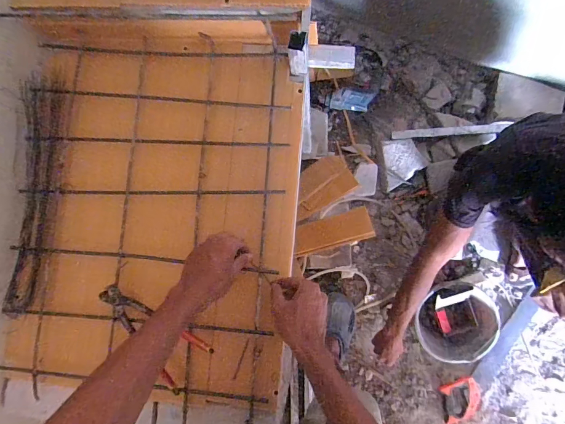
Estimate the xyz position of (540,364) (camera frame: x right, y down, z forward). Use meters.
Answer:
(0.915, 0.539, 1.289)

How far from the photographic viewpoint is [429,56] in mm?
1447

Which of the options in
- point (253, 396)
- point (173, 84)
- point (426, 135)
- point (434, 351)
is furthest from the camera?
point (426, 135)

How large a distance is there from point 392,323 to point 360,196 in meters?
0.50

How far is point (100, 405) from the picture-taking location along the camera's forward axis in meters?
0.35

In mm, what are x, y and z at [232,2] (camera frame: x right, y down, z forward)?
(-85, -356, 607)

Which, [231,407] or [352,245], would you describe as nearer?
[231,407]

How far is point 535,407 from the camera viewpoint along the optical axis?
4.230 ft

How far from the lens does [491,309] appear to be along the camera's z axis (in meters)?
1.17

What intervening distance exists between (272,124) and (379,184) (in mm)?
821

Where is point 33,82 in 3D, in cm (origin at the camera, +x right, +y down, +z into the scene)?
(-49.1, -25.6, 70.8)

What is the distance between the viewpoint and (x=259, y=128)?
0.67 m

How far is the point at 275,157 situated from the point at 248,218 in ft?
0.40

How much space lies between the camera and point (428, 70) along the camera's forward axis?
1.45 meters

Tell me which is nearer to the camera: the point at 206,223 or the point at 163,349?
the point at 163,349

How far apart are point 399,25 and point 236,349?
4.456 feet

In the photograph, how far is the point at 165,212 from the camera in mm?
676

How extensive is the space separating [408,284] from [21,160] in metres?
0.93

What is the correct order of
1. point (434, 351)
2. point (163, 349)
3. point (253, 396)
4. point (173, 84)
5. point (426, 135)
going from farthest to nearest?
point (426, 135), point (434, 351), point (173, 84), point (253, 396), point (163, 349)

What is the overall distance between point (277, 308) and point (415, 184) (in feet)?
3.26

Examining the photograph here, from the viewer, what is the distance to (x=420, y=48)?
4.720ft

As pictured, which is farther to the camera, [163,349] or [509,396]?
[509,396]

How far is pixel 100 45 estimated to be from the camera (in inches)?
26.88
